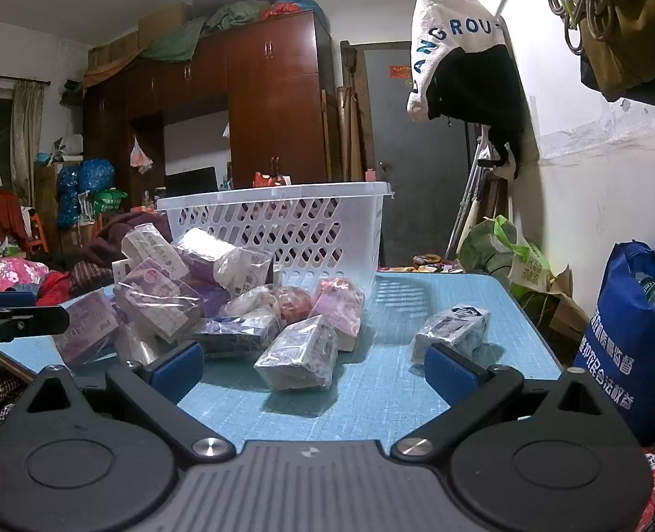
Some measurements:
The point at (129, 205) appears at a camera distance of ten feet.
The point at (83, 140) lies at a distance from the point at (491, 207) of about thirteen feet.
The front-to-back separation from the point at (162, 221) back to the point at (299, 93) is four feet.
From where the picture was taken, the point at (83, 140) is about ten feet away.
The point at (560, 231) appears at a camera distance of three feet.
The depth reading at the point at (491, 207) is five feet.
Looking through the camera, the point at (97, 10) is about eight feet away.
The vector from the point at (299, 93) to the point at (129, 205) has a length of six feet.
